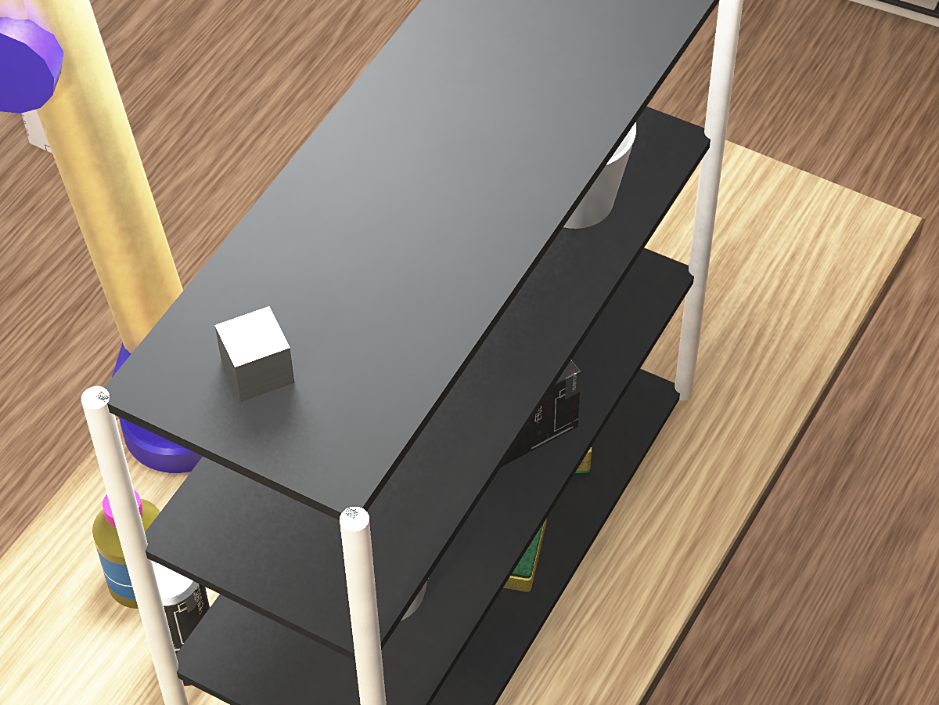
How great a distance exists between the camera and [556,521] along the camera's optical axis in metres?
1.697

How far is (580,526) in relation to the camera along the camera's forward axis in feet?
5.555

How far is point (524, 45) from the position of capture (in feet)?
4.446

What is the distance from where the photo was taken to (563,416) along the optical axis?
1.534 meters

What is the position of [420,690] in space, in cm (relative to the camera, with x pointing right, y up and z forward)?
(-3.4, -23.8, 142.0)

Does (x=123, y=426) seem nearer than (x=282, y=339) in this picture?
No

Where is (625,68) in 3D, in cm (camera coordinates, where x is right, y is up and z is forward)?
(10.4, 18.9, 134.1)

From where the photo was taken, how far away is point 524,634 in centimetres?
163.1

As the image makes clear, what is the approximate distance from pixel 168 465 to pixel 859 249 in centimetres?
67.2

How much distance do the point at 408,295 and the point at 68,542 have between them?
23.49 inches

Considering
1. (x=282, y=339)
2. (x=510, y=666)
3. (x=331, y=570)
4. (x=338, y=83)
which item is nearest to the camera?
(x=282, y=339)

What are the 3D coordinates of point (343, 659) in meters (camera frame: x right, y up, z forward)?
(-0.090, -0.219, 1.436)

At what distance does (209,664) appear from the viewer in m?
1.435

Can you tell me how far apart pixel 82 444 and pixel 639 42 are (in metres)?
1.717

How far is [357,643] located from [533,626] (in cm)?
43.1

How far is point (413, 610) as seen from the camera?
1.455 meters

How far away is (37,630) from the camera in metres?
1.648

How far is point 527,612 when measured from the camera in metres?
1.643

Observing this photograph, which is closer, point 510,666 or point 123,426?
point 510,666

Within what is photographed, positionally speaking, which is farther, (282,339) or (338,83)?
(338,83)

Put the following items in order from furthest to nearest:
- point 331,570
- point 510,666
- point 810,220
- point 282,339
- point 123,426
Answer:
point 810,220 → point 123,426 → point 510,666 → point 331,570 → point 282,339

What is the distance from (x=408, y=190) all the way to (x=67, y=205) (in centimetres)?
200.0

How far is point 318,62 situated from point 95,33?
78.30 inches
